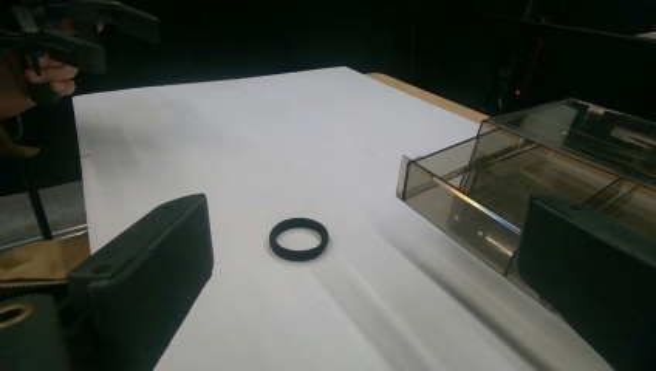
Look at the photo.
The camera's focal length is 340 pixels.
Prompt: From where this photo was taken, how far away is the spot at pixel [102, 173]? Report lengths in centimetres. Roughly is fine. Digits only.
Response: 33

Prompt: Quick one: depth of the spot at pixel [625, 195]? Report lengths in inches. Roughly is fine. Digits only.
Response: 7

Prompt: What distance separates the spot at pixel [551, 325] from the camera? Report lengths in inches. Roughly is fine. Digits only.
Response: 9

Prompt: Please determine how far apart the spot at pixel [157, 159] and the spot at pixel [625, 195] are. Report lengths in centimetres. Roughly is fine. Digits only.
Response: 39

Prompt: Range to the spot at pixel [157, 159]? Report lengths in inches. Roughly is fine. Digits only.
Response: 14

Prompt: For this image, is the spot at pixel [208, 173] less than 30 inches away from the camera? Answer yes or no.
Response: yes

